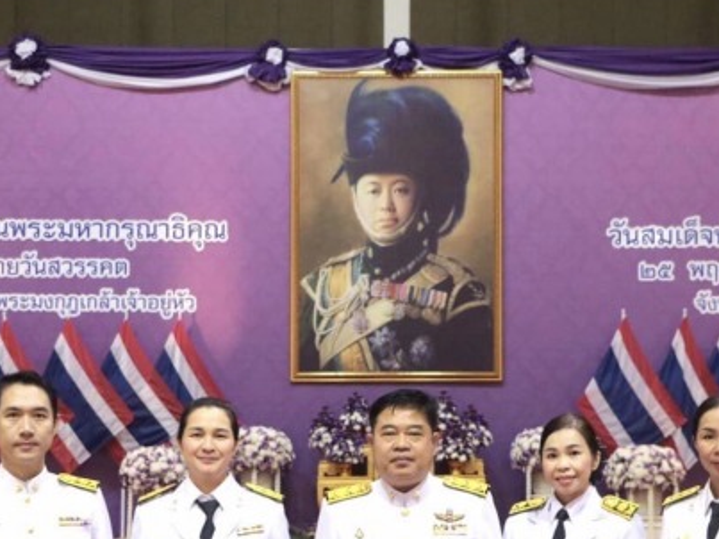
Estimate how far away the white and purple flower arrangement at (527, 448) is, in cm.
877.7
